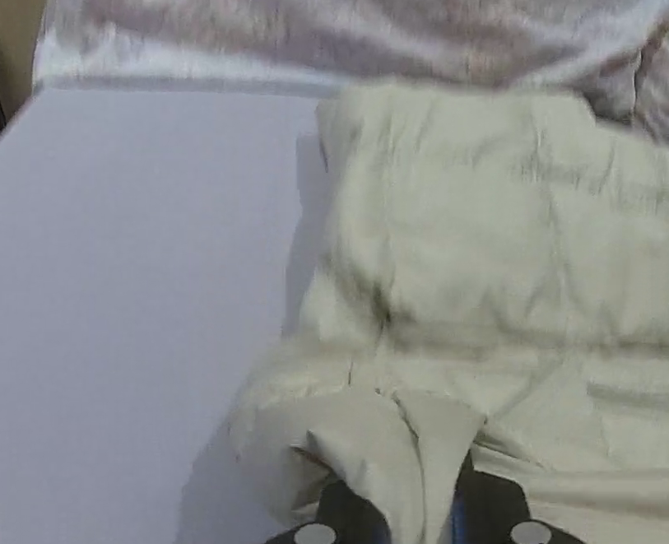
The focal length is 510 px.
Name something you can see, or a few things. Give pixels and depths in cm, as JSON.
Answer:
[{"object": "puffy cream quilted jacket", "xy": [589, 289], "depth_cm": 24.9}, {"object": "round white table", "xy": [79, 304], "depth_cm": 29.3}]

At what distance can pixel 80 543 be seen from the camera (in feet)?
0.706

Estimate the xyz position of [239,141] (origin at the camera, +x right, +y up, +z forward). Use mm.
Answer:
(-79, 107, 400)

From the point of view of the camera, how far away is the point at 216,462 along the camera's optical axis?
0.815ft

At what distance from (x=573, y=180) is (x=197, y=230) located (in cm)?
24.7

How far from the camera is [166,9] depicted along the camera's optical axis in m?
0.402

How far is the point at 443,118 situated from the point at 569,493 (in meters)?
0.248

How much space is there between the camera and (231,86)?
43.2 cm

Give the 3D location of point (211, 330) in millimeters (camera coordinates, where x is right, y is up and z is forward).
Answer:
(-75, -34, 295)

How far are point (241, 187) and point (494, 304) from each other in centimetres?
21.0

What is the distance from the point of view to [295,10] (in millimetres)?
396

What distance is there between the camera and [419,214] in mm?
275

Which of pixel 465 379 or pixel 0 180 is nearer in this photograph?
pixel 465 379

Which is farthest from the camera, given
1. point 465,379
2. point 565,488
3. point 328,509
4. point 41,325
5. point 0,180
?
point 0,180

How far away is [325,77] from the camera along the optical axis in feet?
1.434

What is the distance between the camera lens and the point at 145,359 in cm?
27.9

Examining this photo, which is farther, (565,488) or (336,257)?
(336,257)

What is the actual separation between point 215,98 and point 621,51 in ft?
1.228
